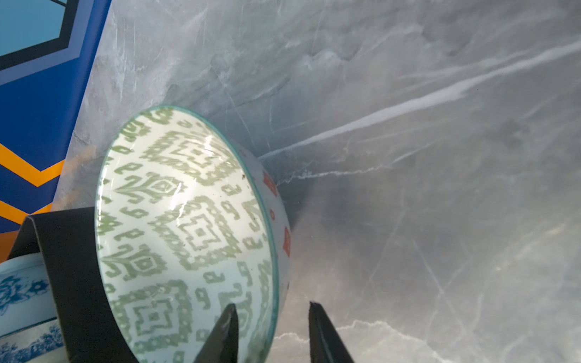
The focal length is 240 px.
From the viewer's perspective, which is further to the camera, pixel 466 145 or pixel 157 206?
pixel 157 206

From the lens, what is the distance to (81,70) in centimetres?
25.7

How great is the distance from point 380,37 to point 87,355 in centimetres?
21.2

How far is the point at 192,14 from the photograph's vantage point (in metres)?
0.160

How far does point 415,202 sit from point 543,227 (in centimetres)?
3.9

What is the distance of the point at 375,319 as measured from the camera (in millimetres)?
118

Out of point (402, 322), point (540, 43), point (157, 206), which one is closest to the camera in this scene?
point (540, 43)

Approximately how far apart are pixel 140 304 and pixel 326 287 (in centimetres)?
10.4

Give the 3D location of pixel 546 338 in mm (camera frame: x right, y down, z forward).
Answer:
(91, 53, 93)

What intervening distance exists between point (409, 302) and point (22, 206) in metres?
0.483

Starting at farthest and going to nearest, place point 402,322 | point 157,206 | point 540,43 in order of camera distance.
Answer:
1. point 157,206
2. point 402,322
3. point 540,43

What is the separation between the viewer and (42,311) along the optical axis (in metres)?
0.133

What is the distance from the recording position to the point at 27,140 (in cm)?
26.3

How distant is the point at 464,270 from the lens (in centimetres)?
10.2

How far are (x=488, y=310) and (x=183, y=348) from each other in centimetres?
13.7

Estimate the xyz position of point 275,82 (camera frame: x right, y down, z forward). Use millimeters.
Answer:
(-9, -53, 134)

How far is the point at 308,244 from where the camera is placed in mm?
131

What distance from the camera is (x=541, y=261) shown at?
9.2 centimetres

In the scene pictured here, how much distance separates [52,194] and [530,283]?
1.661 ft

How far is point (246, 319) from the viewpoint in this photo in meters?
0.116

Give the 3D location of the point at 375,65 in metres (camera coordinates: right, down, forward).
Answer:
(0.038, -0.050, 0.111)

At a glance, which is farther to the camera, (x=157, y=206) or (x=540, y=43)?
(x=157, y=206)

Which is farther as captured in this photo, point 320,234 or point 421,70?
point 320,234
